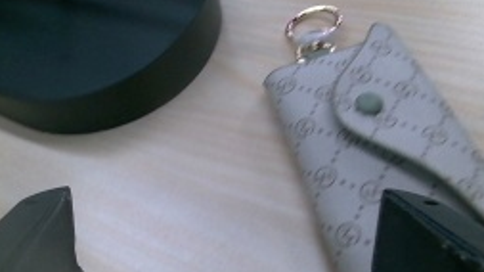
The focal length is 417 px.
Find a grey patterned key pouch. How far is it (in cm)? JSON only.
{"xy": [373, 158], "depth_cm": 15.8}
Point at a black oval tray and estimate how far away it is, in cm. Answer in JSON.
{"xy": [70, 100], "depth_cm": 19.7}
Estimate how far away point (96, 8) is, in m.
0.265
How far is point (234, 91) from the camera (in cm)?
21.5
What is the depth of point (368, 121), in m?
0.160
